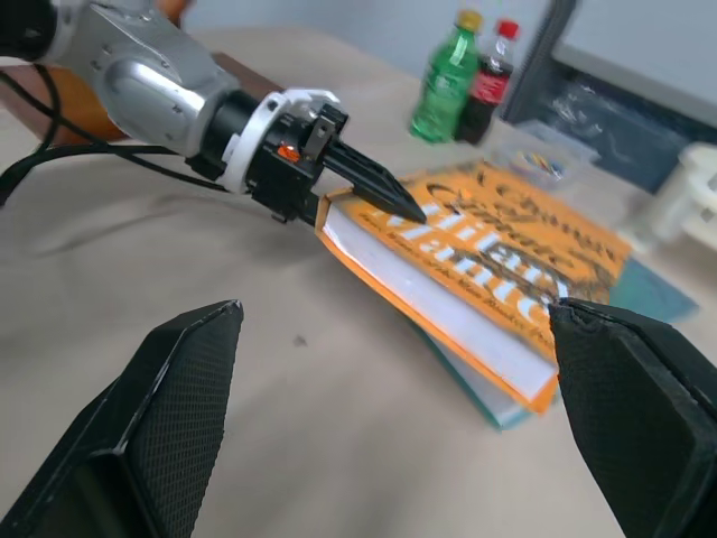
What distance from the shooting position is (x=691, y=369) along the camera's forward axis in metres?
0.06

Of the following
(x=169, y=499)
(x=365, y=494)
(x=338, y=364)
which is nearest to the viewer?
(x=169, y=499)

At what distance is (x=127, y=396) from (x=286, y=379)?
20.4 cm

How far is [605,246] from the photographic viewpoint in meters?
0.35

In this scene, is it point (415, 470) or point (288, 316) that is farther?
point (288, 316)

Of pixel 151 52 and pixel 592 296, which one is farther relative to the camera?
pixel 592 296

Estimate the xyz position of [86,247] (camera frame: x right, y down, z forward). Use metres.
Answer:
(-0.183, -0.014, 0.303)

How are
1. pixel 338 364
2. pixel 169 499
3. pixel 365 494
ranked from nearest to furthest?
pixel 169 499, pixel 365 494, pixel 338 364

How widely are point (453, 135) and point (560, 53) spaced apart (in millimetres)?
370

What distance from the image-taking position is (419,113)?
560 millimetres

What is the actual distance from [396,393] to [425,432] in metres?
0.03

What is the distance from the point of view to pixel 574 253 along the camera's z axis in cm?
32.5

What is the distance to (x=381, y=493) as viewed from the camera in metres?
0.22

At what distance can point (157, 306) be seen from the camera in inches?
10.99

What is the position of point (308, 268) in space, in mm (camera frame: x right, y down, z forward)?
(-33, 1, 339)

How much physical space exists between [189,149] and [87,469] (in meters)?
0.23

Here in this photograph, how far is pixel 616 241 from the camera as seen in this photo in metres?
0.36

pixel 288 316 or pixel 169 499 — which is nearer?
pixel 169 499

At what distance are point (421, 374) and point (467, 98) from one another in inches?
15.68

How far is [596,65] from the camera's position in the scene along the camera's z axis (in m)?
0.74

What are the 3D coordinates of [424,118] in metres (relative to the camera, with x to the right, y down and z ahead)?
(0.092, -0.189, 0.557)

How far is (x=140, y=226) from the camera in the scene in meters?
0.33

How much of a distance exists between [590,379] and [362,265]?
186mm
